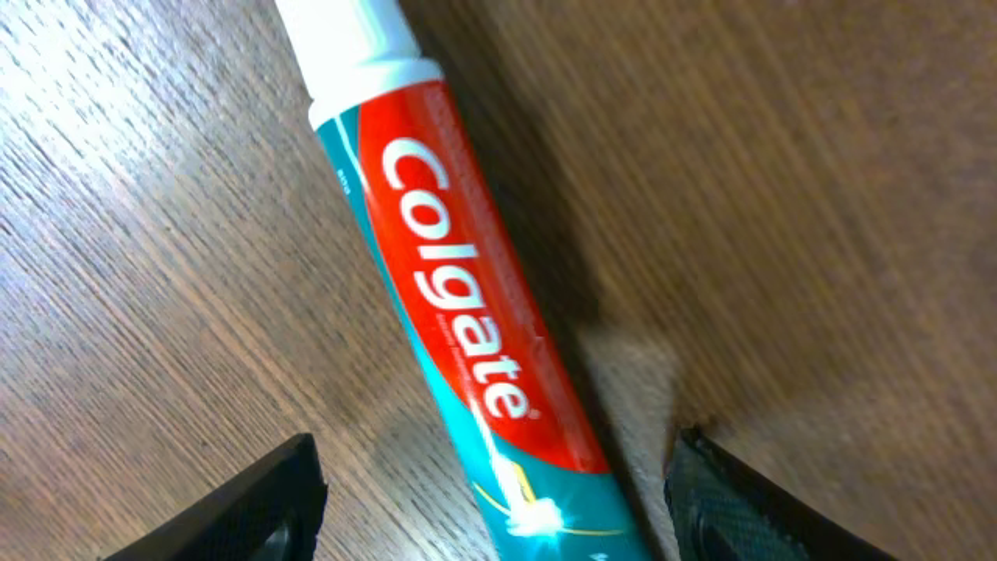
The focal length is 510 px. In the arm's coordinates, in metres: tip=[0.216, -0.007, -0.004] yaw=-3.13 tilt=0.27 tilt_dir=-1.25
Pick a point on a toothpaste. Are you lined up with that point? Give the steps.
Toothpaste: at (382, 116)
Where the gripper would land: (494, 460)
Offset right in the picture ≈ -0.016 m
Offset up in the picture ≈ 0.061 m
Picture right, in the arm's axes = (cos(yaw), sin(yaw)) = (cos(-3.13), sin(-3.13)) = (-1.000, -0.012)
Picture up, in the arm's axes = (-sin(yaw), cos(yaw)) = (0.012, -1.000)
Move = offset right × picture right + offset up × picture up = -0.016 × (-1.000, -0.012) + 0.061 × (0.012, -1.000) = (0.017, -0.061) m
Target = tip + move = (0.216, -0.007) + (0.017, -0.061) = (0.233, -0.068) m
Length of the move = √(0.017² + (-0.061)²) = 0.063 m
Lined up (within 0.02 m)? 0.063 ≥ 0.02, so no
